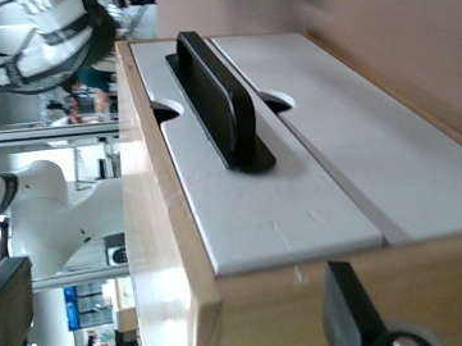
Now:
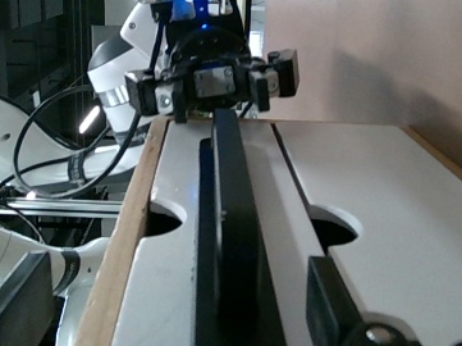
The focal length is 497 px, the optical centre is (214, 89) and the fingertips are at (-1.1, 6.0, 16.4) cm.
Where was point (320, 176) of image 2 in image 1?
[258, 72]
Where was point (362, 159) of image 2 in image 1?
[282, 58]
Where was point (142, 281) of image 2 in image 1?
[176, 143]
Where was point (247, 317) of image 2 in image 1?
[250, 149]
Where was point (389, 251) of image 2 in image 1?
[313, 112]
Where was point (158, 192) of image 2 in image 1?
[154, 95]
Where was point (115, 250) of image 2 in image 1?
[148, 131]
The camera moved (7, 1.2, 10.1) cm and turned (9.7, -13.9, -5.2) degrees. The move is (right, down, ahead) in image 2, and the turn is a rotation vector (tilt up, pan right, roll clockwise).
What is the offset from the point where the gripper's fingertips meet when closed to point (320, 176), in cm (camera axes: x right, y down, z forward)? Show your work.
Match in image 1: (258, 72)
Lens distortion: small
Without the rotation = (258, 72) rotated by (-9.7, 13.9, 5.2) degrees = (383, 168)
Disparity in x = 383 - 320 = 63 px
Pixels from centre = 383 - 214 = 169 px
Depth = (focal length · move right - pixels from centre · move ahead) / disparity = (497 · 7 - 169 · 10.1) / 63 = (3479 - 1706.9) / 63 = 1772.1 / 63 = 28.1 cm
Right of the camera = (x - centre x) · depth / focal length = (320 - 214) · 28.1 / 497 = 6.0 cm
Down from the camera = (y - centre y) · depth / focal length = (176 - 89) · 28.1 / 497 = 4.9 cm
Offset = (right, down, depth) - fingertips = (6.0, 4.9, 28.1) - (-1.1, 6.0, 16.4) = (7.1, -1.1, 11.7) cm
Is that point where the fingertips would close? no
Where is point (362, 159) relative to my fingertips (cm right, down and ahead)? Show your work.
Match in image 1: (282, 58)
Lens distortion: small
Without the rotation = (282, 58) rotated by (-9.7, 13.9, 5.2) degrees = (411, 156)
Disparity in x = 411 - 362 = 49 px
Pixels from centre = 411 - 214 = 197 px
Depth = (focal length · move right - pixels from centre · move ahead) / disparity = (497 · 7 - 197 · 10.1) / 49 = (3479 - 1989.7) / 49 = 1489.3 / 49 = 30.4 cm
Right of the camera = (x - centre x) · depth / focal length = (362 - 214) · 30.4 / 497 = 9.1 cm
Down from the camera = (y - centre y) · depth / focal length = (159 - 89) · 30.4 / 497 = 4.3 cm
Offset = (right, down, depth) - fingertips = (9.1, 4.3, 30.4) - (-1.1, 6.0, 16.4) = (10.2, -1.7, 14.0) cm
Is that point where the fingertips would close? no
